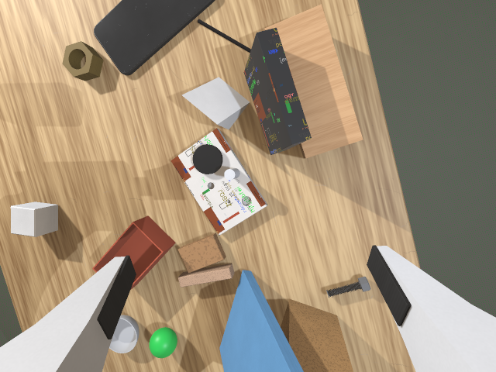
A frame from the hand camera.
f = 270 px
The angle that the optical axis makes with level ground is 79 degrees.
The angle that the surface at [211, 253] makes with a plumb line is 90 degrees.
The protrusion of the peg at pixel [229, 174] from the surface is 3 centimeters.
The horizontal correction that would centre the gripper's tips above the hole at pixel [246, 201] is 4 centimeters.
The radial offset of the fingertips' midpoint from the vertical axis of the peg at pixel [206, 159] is 9 centimeters.
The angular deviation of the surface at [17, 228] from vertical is 90 degrees.
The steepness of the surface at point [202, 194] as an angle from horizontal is 0 degrees.
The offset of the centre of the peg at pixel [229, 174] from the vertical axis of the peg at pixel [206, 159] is 4 centimeters.
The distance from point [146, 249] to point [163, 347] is 13 centimeters.
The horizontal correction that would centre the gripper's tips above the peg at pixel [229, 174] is 6 centimeters.
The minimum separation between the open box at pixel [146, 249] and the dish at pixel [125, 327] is 4 centimeters.
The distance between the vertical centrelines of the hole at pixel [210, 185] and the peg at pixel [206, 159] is 3 centimeters.
